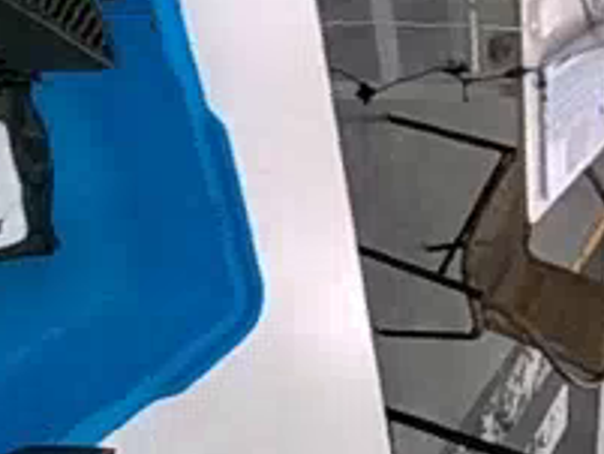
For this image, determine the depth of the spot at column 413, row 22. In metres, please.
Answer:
2.00 metres.
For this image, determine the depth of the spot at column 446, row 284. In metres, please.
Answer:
1.56 metres.
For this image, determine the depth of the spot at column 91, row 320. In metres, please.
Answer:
0.37 metres.
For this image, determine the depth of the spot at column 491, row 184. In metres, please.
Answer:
1.64 metres.
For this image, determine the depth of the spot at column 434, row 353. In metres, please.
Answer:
2.49 metres.
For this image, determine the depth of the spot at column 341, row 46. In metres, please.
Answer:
1.76 metres.
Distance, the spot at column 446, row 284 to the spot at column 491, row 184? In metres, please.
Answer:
0.30 metres.
